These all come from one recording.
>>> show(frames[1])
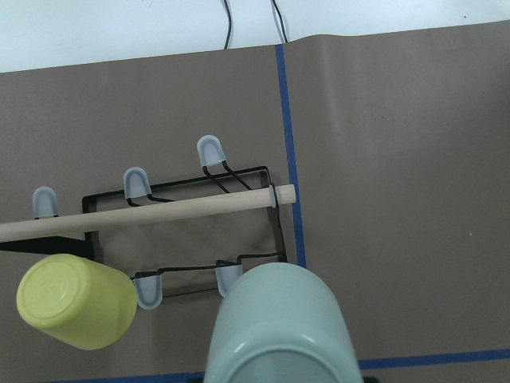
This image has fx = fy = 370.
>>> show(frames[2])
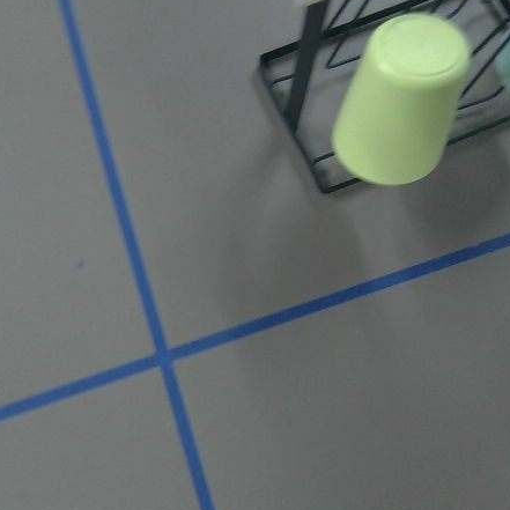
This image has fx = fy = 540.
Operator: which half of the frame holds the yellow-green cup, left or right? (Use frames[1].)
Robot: left
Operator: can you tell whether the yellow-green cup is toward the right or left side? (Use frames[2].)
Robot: right
